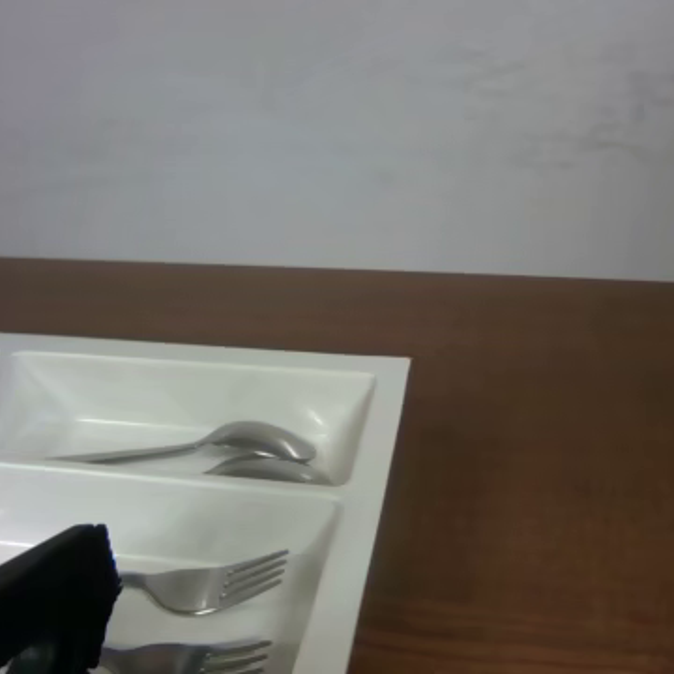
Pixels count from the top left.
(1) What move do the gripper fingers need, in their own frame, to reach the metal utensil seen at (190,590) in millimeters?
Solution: left 99 mm, down 156 mm and forward 136 mm
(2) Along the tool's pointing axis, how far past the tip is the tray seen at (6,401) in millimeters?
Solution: 258 mm
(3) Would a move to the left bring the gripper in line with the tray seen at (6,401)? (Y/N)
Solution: Y
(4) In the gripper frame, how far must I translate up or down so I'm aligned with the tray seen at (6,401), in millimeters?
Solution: down 127 mm
